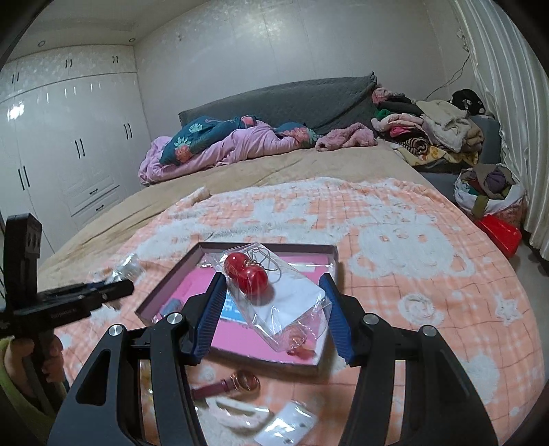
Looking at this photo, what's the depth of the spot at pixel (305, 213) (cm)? The spot at pixel (305, 213) sits about 57.6 centimetres away.
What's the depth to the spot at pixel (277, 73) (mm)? That's 1800 millimetres.
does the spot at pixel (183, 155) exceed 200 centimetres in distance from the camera no
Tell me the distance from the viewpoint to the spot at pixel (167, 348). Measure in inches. About 2.3 inches.
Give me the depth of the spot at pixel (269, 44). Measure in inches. It's about 64.7 inches away.
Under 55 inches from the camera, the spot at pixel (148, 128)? no
